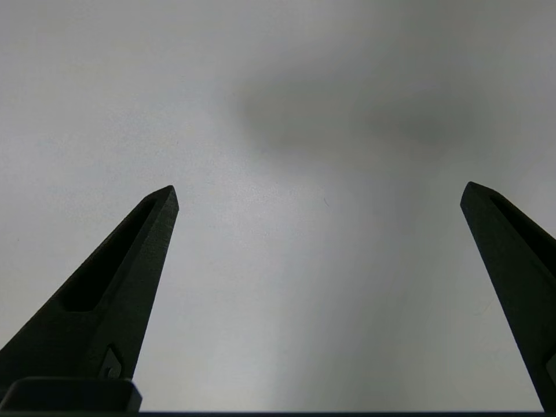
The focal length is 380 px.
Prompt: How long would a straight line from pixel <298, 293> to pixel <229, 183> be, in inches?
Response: 3 inches

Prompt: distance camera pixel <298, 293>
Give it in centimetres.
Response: 23 centimetres

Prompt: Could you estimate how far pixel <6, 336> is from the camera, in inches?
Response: 10 inches

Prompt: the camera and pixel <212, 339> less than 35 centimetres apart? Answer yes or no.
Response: yes

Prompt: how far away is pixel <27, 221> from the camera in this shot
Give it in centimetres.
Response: 22 centimetres

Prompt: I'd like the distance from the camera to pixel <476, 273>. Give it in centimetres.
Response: 22 centimetres

